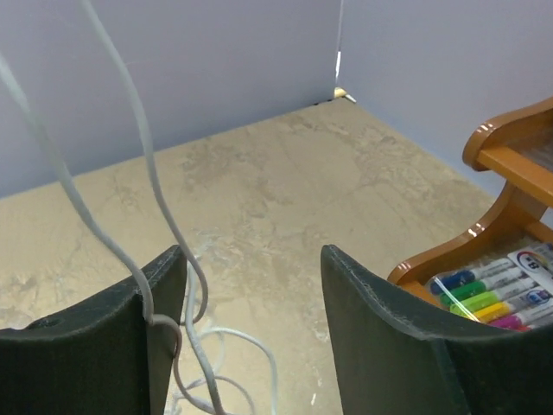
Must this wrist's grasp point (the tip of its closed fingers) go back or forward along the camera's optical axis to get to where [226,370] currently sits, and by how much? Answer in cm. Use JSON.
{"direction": "forward", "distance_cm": 17.0}

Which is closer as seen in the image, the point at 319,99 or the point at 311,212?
the point at 311,212

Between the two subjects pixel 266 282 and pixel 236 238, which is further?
pixel 236 238

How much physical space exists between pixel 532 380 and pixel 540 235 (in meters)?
0.417

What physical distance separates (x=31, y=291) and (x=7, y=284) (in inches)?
1.39

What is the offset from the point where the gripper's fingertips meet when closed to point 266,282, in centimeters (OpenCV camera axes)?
(-0.1, 6.0, 23.8)

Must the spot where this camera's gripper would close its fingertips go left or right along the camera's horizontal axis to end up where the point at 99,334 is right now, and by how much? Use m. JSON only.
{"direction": "left", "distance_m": 0.022}

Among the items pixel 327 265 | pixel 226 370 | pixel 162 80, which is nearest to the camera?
pixel 327 265

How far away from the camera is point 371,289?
97 millimetres

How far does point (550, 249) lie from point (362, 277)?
0.358 meters

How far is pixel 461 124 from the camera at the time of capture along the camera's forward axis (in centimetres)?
49.6

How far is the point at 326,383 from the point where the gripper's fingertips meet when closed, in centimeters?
21.1

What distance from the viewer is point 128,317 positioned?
3.12 inches

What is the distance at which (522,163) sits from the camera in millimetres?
261

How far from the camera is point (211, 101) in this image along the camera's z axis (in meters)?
0.624

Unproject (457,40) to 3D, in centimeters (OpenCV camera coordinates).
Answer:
(21.7, -20.1, 46.3)

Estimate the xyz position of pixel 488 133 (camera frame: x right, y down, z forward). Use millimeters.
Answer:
(147, -51, 268)

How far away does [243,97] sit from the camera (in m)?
0.647

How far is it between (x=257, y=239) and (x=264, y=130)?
242 mm

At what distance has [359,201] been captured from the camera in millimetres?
477

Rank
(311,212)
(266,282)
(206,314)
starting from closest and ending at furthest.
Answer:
(206,314), (266,282), (311,212)

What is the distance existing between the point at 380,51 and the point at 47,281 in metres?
0.555

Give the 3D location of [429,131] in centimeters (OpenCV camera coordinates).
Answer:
(21.8, -10.8, 54.7)

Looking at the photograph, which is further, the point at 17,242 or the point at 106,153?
the point at 106,153

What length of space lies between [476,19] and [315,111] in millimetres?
273

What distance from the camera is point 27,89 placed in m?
0.487

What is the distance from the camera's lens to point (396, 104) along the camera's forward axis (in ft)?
1.953
